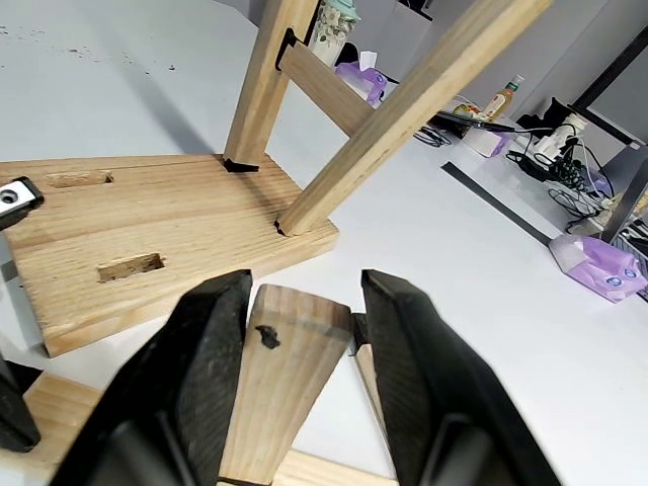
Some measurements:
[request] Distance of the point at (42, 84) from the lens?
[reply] around 29.6 cm
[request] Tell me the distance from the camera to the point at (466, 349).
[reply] around 6.3 cm
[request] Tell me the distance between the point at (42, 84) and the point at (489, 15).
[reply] around 38.7 cm
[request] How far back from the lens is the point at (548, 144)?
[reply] around 111.6 cm
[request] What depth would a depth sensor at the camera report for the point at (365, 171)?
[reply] around 22.6 cm
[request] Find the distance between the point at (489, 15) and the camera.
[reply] around 15.2 cm
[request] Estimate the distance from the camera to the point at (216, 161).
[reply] around 29.5 cm
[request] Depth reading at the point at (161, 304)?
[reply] around 18.5 cm
